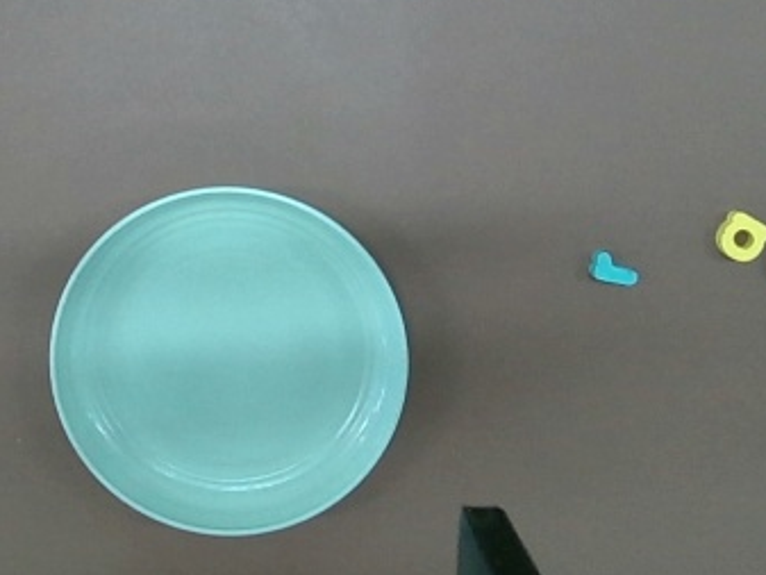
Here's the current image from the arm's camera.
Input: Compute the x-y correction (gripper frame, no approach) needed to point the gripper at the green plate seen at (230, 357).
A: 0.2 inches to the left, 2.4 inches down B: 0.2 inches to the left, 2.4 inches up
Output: A
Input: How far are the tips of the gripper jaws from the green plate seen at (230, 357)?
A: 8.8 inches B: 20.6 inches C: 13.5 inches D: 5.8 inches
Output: C
